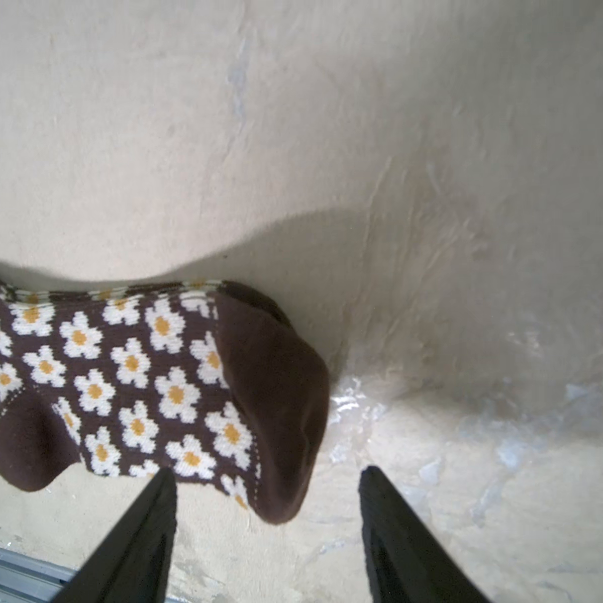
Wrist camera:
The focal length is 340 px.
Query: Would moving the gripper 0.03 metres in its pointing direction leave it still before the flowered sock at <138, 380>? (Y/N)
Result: Y.
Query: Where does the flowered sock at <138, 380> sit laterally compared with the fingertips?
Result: Left by 0.057 metres.
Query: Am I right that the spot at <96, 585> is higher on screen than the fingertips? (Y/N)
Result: N.
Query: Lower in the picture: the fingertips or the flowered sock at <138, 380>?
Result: The fingertips.
